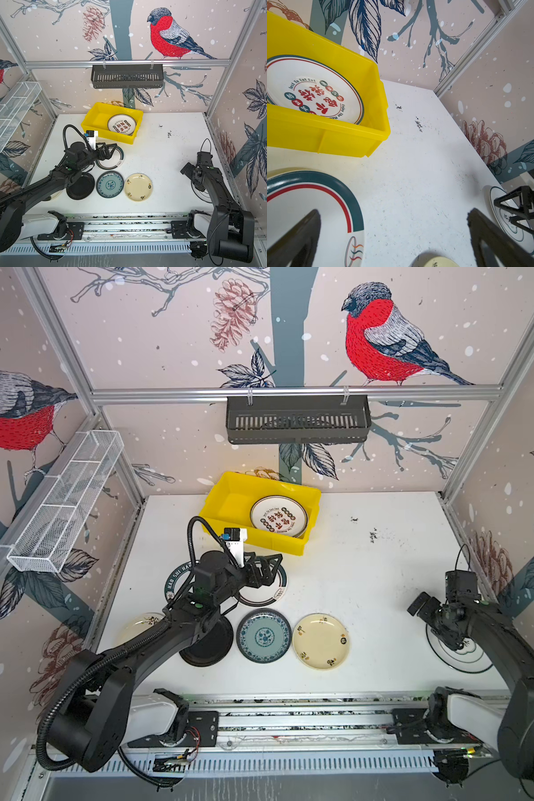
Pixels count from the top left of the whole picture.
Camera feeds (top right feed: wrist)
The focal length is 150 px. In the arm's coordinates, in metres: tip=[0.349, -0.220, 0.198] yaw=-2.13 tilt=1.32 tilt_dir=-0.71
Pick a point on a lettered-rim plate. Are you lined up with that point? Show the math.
Lettered-rim plate: at (278, 208)
Spot straight below the gripper: (323, 262)
Error right in the picture ≈ -0.077 m
Error up in the picture ≈ 0.049 m
Picture right, in the arm's axes = (cos(yaw), sin(yaw)) = (cos(-2.13), sin(-2.13)) = (-0.531, -0.848)
Picture up, in the arm's axes = (-sin(yaw), cos(yaw)) = (0.848, -0.531)
Move = error right * picture right + error up * picture up = -0.077 * (-0.531, -0.848) + 0.049 * (0.848, -0.531) = (0.082, 0.039) m
Target = tip + move = (0.349, -0.220) + (0.082, 0.039) = (0.431, -0.181) m
Distance to move = sqrt(0.082^2 + 0.039^2) = 0.091 m
Lined up (within 0.02 m)? 0.091 >= 0.02, so no
